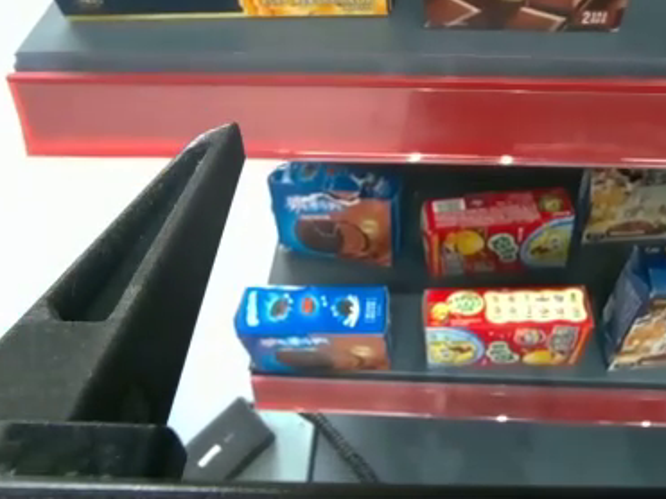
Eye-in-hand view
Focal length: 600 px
The longest visible dimension of the cracker box at column 489, row 325 is 0.146 m.
